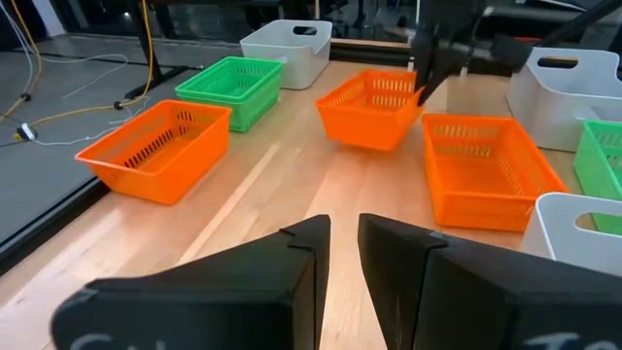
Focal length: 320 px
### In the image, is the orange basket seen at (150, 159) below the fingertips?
No.

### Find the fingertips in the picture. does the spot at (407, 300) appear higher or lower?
Lower.

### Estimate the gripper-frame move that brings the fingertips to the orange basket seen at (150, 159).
23.9 centimeters to the left; 7.0 centimeters down; 32.0 centimeters forward.

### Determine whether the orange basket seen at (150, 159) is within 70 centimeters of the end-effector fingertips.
Yes.

